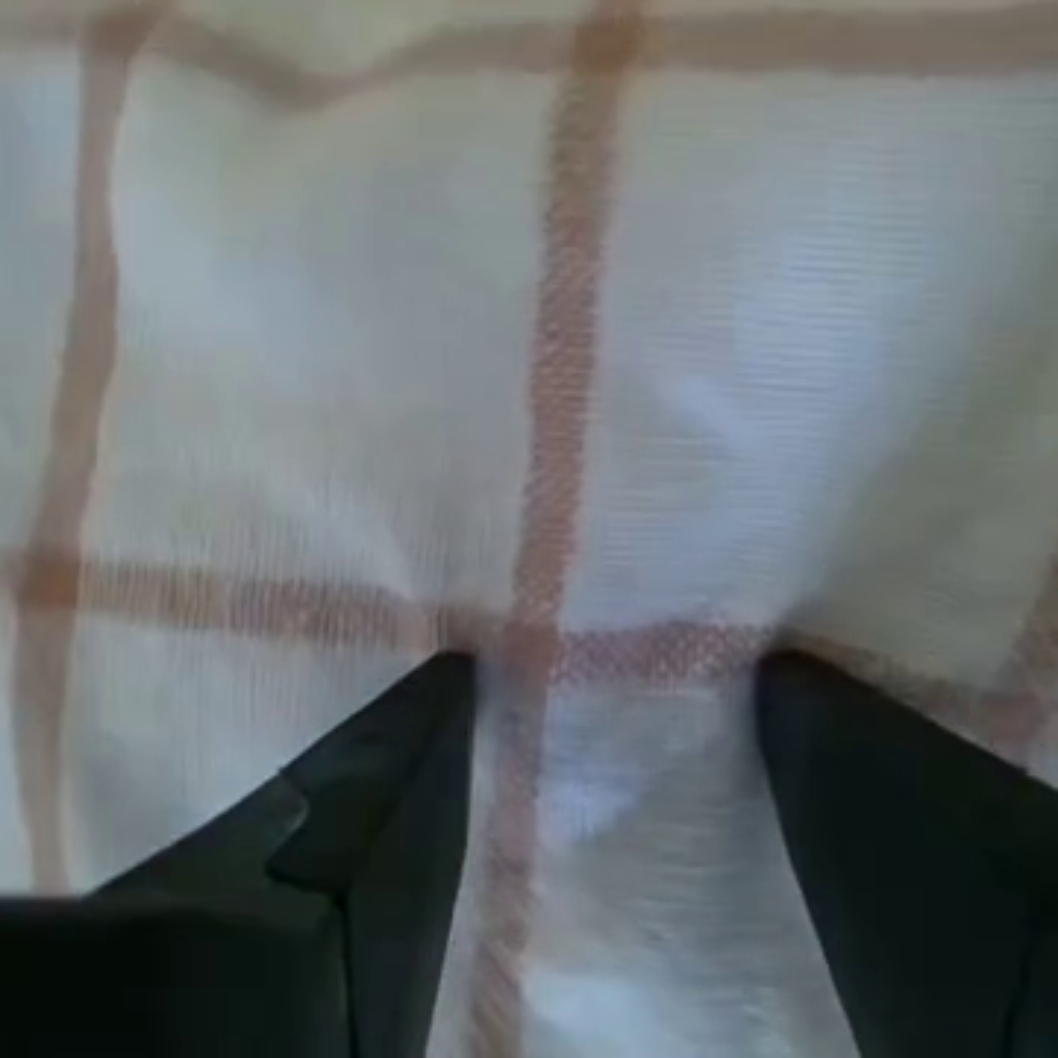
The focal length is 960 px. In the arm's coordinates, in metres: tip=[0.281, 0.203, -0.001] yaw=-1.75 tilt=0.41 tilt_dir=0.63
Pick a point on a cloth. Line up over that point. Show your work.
Cloth: pixel (609, 339)
Spot straight below the gripper: (641, 692)
Offset right in the picture: about -0.003 m
Offset up in the picture: about 0.040 m
Picture right, in the arm's axes = (cos(yaw), sin(yaw)) = (cos(-1.75), sin(-1.75)) = (-0.178, -0.984)
Picture up, in the arm's axes = (-sin(yaw), cos(yaw)) = (0.984, -0.178)
Move = offset right * picture right + offset up * picture up = -0.003 * (-0.178, -0.984) + 0.040 * (0.984, -0.178) = (0.040, -0.004) m
Goal = tip + move = (0.281, 0.203) + (0.040, -0.004) = (0.321, 0.199) m
Distance to move = sqrt(0.040^2 + (-0.004)^2) = 0.040 m
Lined up to begin with (within 0.02 m)? 0.040 >= 0.02, so no
